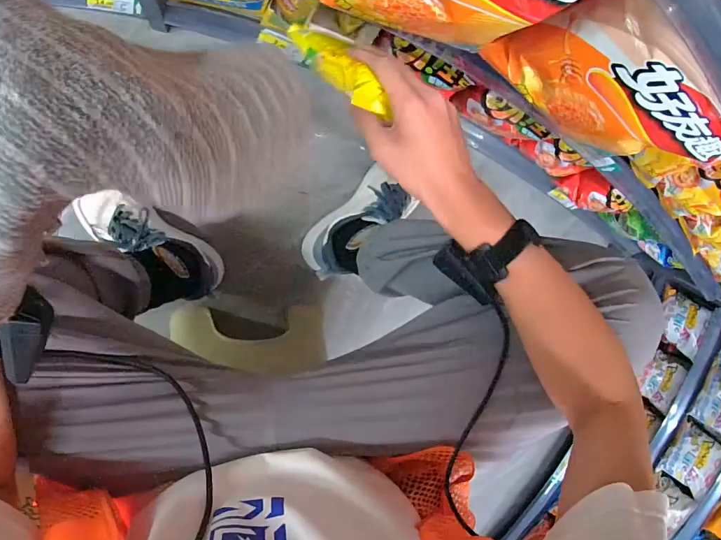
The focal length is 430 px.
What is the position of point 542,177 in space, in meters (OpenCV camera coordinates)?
(0.369, -0.184, 0.789)

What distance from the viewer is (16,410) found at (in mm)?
260

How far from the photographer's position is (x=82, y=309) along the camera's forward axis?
0.35 m

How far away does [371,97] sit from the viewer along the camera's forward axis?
361 mm

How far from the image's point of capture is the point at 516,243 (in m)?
0.37

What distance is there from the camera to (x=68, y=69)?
0.10 meters

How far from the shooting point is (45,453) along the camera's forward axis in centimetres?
26.8

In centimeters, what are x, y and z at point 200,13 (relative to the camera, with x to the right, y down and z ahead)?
(-21.3, -40.1, 54.1)

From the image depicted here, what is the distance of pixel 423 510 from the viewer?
419 mm

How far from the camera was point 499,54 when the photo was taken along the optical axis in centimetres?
34.1

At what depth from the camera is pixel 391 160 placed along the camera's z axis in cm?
36.8

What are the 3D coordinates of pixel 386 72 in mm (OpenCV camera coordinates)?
(31, -171, 350)

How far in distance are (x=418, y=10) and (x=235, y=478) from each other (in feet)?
1.23
